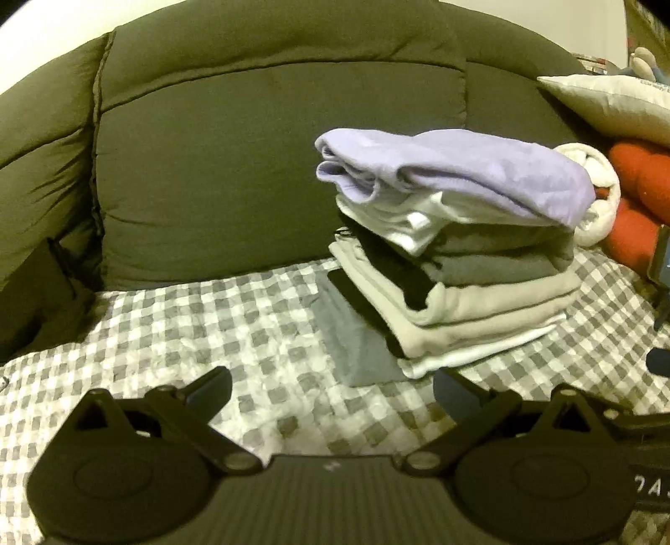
How far into the scene is the surface at <506, 268>, counting from the camera? The camera is 18.5cm from the surface at <506, 268>.
What is the range offset of the surface at <346, 36> behind the surface at <485, 151>? 14.9cm behind.
Which sits further from the lens, the surface at <321, 340> or the surface at <494, 397>? The surface at <321, 340> is more distant.
Depth estimate for the surface at <136, 319>, please. 30.9cm, roughly.
Estimate the distance between the camera and the surface at <363, 93>. The camera is 33.5cm from the surface at <363, 93>.
How far is the surface at <485, 151> away from the surface at <363, 93>? They're about 24.2cm apart.
Estimate the real-world distance between the surface at <346, 36> and the surface at <136, 319>. My estimate is 44.8cm.
